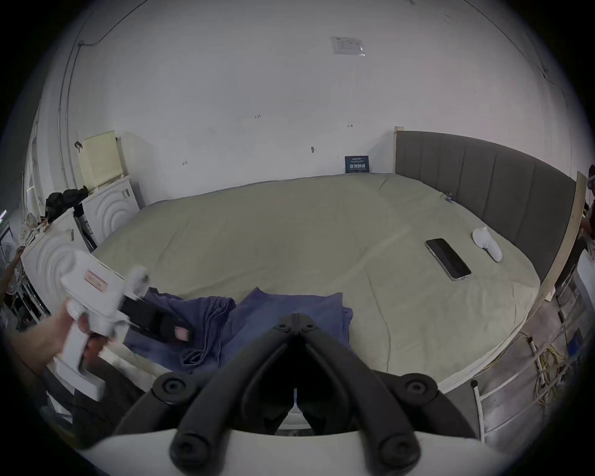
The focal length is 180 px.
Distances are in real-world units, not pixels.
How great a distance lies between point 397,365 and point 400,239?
1.066 feet

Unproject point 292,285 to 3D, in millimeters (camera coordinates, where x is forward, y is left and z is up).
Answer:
(341, 10, -94)

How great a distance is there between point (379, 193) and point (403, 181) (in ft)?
0.79

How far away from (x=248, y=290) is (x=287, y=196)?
0.56m

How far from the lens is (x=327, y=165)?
1.15 m

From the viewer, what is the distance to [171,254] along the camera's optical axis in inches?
18.57

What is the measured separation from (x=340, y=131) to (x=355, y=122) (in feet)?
0.42

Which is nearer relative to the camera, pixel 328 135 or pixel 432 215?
pixel 432 215

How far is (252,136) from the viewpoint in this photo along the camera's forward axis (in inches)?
40.97

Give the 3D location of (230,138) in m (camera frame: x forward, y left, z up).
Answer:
(1.038, 0.465, 0.695)

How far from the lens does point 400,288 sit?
0.977ft

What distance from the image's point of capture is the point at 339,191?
30.52 inches

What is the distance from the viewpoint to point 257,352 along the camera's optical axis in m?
0.07

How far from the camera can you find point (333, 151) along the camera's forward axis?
43.12 inches

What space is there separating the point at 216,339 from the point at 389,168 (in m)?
1.38

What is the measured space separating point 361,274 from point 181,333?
1.130 feet

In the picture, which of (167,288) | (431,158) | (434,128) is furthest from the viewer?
(434,128)

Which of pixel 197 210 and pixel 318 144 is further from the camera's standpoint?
pixel 318 144

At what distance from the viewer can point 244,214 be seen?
668 mm

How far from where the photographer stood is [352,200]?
0.67 metres

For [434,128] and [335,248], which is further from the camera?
[434,128]

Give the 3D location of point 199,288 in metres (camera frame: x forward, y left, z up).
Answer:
(0.349, 0.221, -0.112)

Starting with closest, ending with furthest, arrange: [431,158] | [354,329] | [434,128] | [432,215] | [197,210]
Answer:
[354,329]
[432,215]
[431,158]
[197,210]
[434,128]
